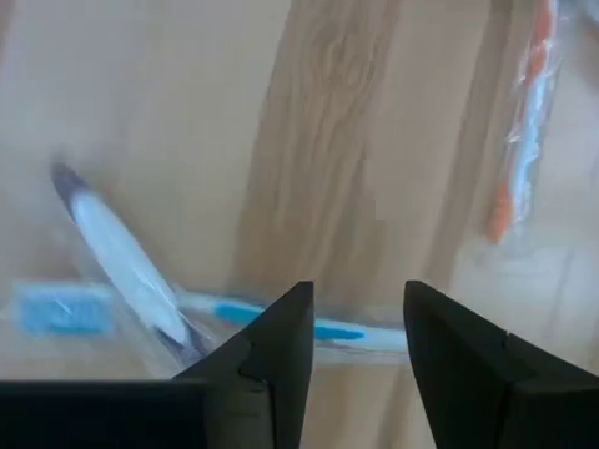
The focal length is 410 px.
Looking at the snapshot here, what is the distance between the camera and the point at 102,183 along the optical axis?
154mm

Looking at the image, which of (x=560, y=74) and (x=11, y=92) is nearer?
(x=11, y=92)

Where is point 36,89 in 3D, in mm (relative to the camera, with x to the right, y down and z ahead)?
(-92, -47, 148)

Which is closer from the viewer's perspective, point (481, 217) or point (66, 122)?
point (66, 122)

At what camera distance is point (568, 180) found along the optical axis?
0.673 ft

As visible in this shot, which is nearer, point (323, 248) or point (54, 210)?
point (54, 210)

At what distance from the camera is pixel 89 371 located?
15.6 centimetres

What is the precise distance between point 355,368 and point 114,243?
11.4 centimetres

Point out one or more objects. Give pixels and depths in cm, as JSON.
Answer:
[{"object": "orange toothbrush", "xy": [523, 142], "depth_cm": 19.6}, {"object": "blue toothbrush", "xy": [227, 313], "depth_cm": 16.5}]

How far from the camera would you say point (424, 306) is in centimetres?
8.7

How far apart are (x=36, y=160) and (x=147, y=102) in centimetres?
4.3

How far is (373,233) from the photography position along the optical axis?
0.593ft

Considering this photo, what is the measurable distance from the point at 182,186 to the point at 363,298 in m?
0.091

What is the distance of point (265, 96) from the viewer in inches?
6.54

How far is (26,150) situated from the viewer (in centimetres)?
14.8

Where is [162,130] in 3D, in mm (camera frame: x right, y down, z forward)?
(-52, -36, 158)

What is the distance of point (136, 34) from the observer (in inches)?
6.06

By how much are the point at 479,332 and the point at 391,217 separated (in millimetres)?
112
